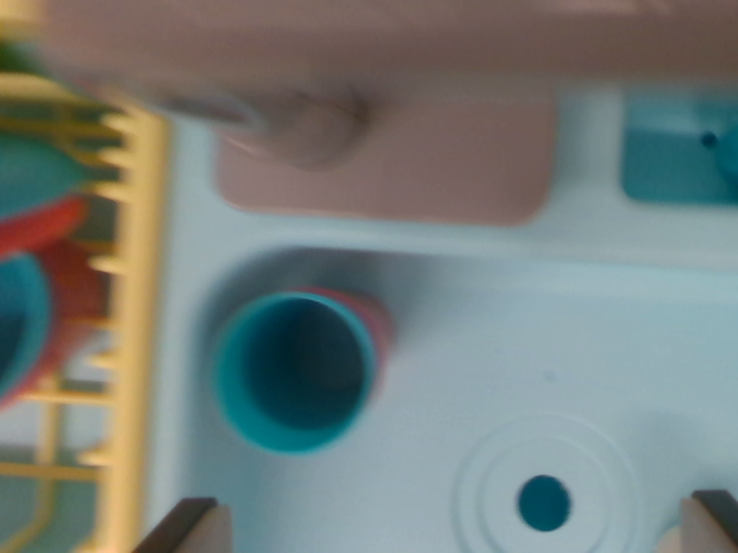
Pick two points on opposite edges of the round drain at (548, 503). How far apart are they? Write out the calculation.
Real size ≈ 1.7 cm
Edges: (518, 503), (570, 503)
Apparent size = 570 - 518 = 52 px
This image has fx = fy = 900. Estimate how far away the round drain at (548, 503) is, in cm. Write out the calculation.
Depth = focal length × real size / apparent size = 900 × 1.7 / 52 = 29.4 cm
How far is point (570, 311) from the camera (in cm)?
29.6
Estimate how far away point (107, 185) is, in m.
0.234
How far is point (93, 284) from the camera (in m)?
0.279
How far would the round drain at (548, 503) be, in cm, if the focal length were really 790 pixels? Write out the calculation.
Depth = focal length × real size / apparent size = 790 × 1.7 / 52 = 25.8 cm
